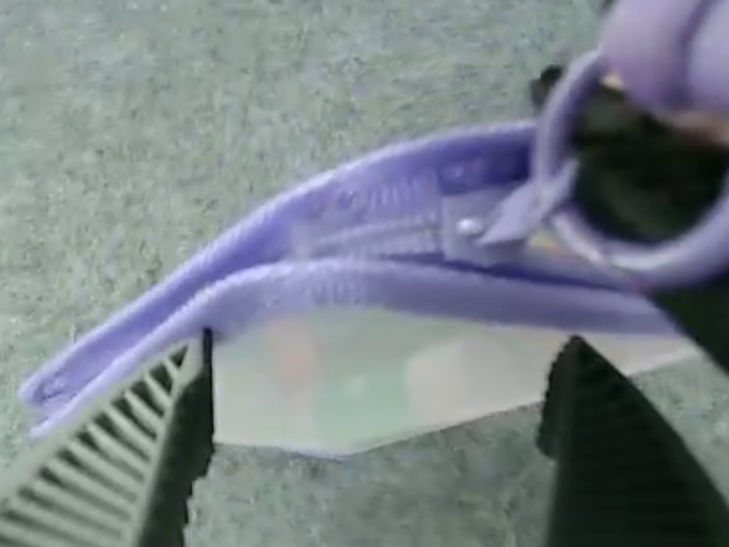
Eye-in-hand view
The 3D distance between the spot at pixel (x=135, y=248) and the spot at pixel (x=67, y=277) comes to 32 mm.
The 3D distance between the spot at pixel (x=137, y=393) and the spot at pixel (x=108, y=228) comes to 253 mm.
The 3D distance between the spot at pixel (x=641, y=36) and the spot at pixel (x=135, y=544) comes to 69 mm.
